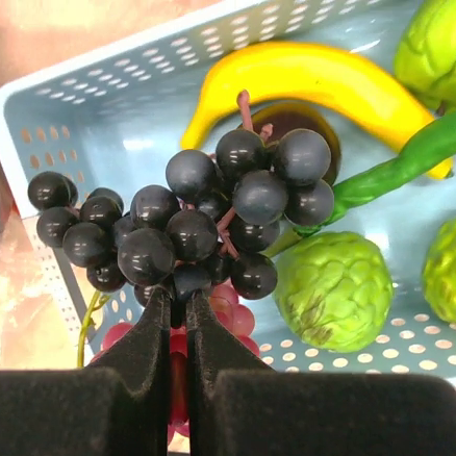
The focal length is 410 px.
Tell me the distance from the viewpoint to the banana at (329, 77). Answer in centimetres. 21.7cm
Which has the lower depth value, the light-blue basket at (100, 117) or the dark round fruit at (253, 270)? the dark round fruit
